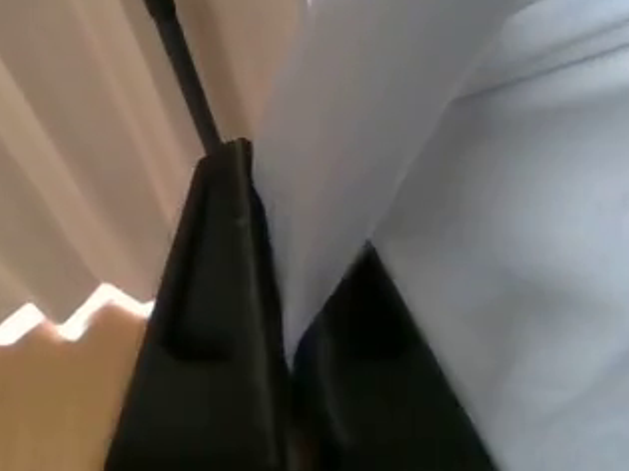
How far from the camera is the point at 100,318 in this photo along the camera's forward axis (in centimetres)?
130.8

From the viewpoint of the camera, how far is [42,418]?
1.214m

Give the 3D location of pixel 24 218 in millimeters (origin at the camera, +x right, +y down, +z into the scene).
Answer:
(-469, -27, 999)

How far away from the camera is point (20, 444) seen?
1.191 meters

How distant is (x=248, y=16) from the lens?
2.628 ft

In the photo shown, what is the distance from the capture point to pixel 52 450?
3.873 feet

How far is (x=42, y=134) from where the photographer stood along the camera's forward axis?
853 mm

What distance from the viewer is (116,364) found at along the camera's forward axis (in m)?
1.244

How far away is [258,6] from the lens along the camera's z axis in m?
0.791

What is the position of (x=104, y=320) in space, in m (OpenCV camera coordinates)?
(-0.433, 0.175, 1.307)

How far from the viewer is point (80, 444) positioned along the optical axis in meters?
1.179

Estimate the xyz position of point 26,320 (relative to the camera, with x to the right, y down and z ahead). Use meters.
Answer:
(-0.589, 0.175, 1.273)
